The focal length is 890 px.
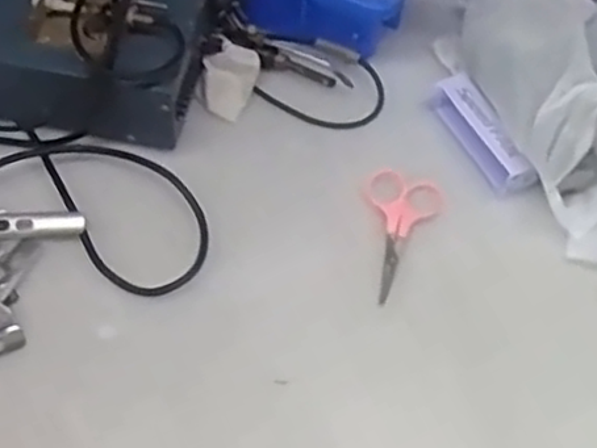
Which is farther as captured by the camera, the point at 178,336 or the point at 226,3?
the point at 226,3

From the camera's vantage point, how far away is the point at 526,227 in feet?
2.109

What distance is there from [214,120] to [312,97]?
0.081 m

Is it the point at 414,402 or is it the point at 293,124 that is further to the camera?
the point at 293,124

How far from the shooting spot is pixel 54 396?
0.563 metres

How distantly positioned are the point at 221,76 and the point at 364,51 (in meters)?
0.119

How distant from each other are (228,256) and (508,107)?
0.776 feet

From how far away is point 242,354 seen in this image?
57.7 cm

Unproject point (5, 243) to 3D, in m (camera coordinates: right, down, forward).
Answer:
(-0.203, 0.014, 0.611)

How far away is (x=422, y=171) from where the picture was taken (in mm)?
678

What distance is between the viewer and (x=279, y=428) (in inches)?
22.00

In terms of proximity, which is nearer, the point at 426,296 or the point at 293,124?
the point at 426,296

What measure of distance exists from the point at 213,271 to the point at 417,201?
0.160 metres

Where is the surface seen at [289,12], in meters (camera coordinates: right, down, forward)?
(-0.007, -0.164, 0.694)

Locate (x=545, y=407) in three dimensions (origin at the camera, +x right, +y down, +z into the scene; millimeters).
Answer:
(162, 121, 594)

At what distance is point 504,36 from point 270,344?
0.283 m

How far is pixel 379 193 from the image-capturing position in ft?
2.168

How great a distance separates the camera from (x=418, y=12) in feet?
2.386

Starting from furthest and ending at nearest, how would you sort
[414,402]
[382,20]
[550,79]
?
[382,20] > [550,79] > [414,402]

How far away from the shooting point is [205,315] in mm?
591

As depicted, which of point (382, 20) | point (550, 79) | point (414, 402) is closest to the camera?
point (414, 402)

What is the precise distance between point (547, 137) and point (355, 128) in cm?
14.8

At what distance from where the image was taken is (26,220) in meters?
0.621
